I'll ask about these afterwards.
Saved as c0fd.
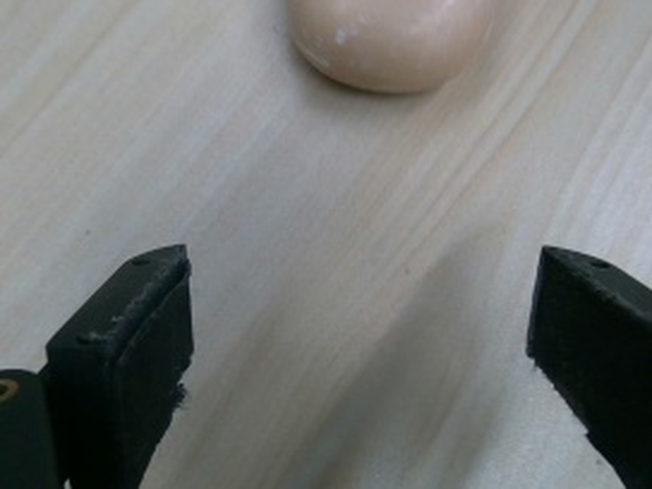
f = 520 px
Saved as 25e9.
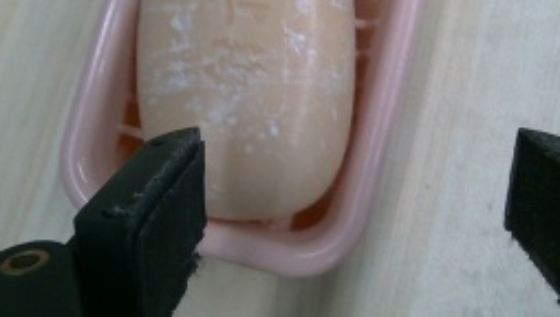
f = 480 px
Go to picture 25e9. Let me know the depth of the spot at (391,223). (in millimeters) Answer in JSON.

{"answer_mm": 156}

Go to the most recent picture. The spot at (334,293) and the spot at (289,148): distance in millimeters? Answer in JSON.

{"answer_mm": 62}

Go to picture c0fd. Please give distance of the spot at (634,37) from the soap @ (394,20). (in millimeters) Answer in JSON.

{"answer_mm": 75}

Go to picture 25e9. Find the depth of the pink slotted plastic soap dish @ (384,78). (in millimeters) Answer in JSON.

{"answer_mm": 127}

